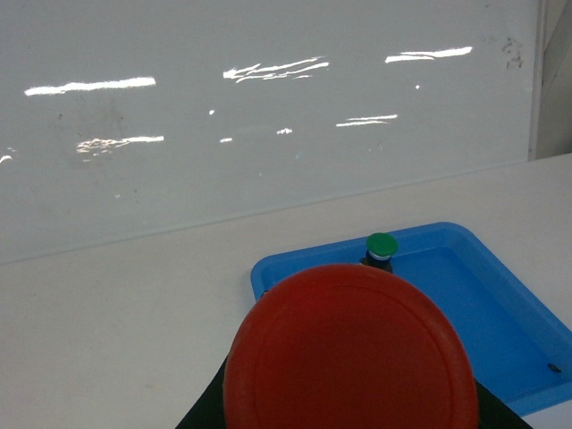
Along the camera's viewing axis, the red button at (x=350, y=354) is 6.5cm out.
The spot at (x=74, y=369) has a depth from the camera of 39.6cm.
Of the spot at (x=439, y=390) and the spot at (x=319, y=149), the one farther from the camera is the spot at (x=319, y=149).
